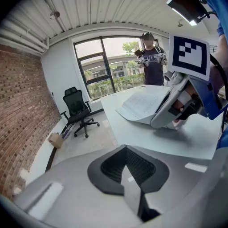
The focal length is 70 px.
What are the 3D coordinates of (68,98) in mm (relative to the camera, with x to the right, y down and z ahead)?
(-1197, -400, 1605)

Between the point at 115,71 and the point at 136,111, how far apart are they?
2.54 metres

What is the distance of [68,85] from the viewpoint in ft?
6.03

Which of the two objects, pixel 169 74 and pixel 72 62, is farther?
pixel 72 62

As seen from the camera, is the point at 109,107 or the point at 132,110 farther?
the point at 109,107

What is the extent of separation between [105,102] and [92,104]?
1829 mm

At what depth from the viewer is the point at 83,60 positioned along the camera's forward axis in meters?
1.85

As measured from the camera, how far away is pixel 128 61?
218.4 centimetres

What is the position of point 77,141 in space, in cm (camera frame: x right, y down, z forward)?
(-83.4, 61.4, 141.4)

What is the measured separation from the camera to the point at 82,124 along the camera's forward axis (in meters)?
1.60

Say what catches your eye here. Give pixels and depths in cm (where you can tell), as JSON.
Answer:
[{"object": "person", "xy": [151, 58]}, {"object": "black office chair", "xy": [75, 109], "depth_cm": 166.9}, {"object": "book", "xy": [138, 102]}]

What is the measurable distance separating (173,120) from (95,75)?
2.58 metres

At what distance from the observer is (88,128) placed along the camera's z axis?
5.687 ft

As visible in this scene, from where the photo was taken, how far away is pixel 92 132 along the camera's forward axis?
155.9cm

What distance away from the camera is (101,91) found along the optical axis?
8.020ft

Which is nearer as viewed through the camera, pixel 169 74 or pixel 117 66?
pixel 169 74

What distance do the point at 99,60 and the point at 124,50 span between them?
1054 mm

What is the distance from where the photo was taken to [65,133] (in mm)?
1756
